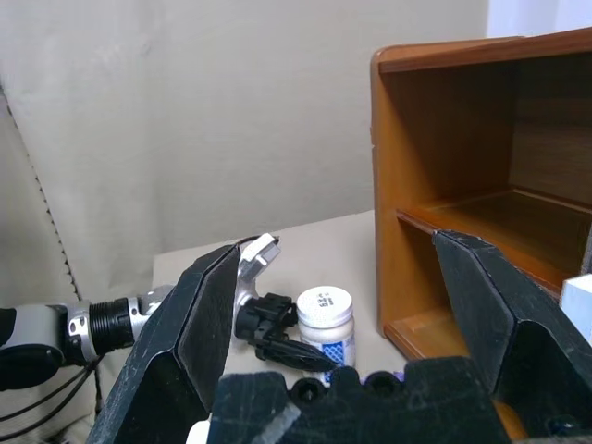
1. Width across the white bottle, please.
56 mm
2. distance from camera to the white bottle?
359 mm
